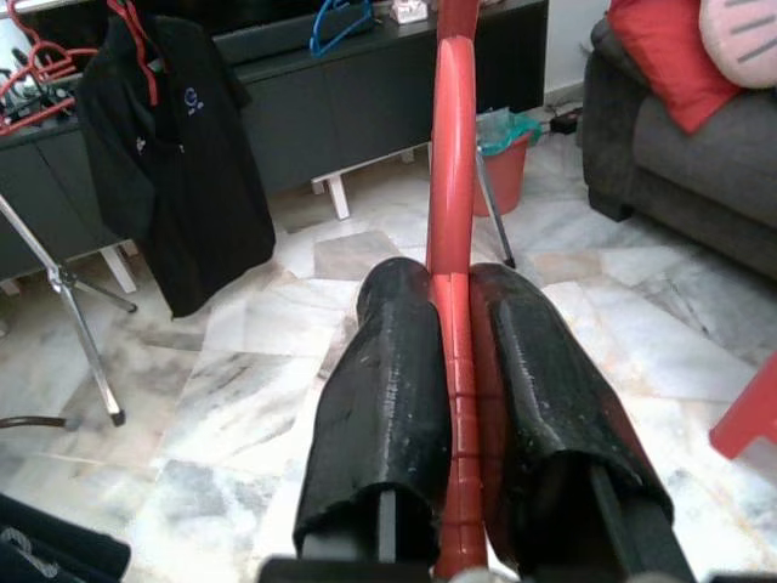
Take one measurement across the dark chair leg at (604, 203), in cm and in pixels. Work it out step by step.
Physical size ≈ 12.0 cm
Edges: (588, 194), (628, 216)
Apparent size = √((628 - 588)² + (216 - 194)²) = 46 px
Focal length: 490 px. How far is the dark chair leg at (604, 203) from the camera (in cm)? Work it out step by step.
Depth = focal length × physical size / apparent size = 490 × 12.0 / 46 = 127.8 cm
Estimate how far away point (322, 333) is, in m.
1.222
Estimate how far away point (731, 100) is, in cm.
97.2
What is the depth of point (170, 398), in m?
1.130
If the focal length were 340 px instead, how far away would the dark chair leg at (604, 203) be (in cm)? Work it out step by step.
Depth = focal length × physical size / apparent size = 340 × 12.0 / 46 = 88.7 cm
